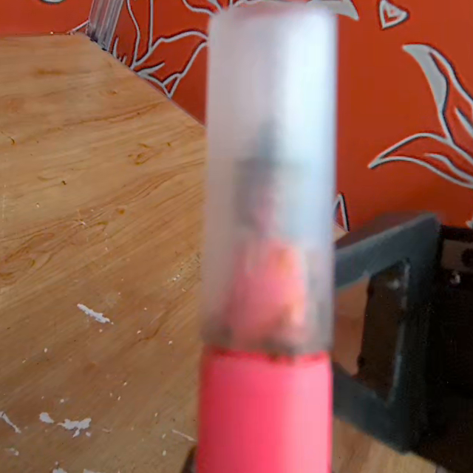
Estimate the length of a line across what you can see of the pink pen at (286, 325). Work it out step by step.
True size ≈ 1.4 cm
Endpoints: (203, 324), (331, 326)
Size in the image = √((331 - 203)² + (326 - 324)²) = 128 px
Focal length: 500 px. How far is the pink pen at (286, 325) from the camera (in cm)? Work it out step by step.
Depth = focal length × true size / size in the image = 500 × 1.4 / 128 = 5.5 cm
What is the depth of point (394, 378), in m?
0.144
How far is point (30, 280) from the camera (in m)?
0.400
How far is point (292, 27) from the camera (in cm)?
5.5
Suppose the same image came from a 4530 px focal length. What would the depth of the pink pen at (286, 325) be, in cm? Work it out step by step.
Depth = focal length × true size / size in the image = 4530 × 1.4 / 128 = 49.5 cm
